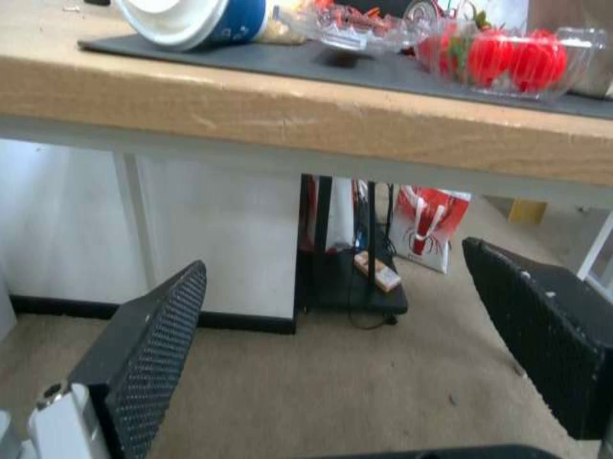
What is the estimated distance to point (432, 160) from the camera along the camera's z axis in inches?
6.38

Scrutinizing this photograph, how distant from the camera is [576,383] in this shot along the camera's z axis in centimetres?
7.2

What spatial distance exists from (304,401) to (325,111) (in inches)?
32.86

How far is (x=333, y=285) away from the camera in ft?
3.772

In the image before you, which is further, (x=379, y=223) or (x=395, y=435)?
(x=379, y=223)

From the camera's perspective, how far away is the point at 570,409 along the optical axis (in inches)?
2.94

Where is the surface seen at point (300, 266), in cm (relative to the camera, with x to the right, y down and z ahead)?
(-2.7, 8.9, 120.7)

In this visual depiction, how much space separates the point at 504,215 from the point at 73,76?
2.245 meters

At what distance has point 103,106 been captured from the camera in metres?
0.151

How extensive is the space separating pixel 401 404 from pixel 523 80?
2.808 ft

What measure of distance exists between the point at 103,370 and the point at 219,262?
2.993ft

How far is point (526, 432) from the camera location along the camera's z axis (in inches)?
34.54

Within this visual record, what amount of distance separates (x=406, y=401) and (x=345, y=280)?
0.382 metres

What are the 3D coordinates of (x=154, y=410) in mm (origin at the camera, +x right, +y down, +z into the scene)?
(-41, 35, 83)

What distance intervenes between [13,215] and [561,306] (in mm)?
1216

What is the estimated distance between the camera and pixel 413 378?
97.7 cm

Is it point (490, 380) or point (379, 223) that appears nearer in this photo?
point (490, 380)

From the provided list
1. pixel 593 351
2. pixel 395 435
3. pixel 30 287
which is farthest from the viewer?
pixel 30 287

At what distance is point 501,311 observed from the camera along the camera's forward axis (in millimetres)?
97

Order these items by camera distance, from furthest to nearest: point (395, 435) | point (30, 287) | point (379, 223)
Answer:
point (379, 223), point (30, 287), point (395, 435)

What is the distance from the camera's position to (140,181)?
787mm

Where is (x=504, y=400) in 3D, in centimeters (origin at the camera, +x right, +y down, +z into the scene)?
(60.7, 38.1, 95.1)

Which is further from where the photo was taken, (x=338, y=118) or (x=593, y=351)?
(x=338, y=118)
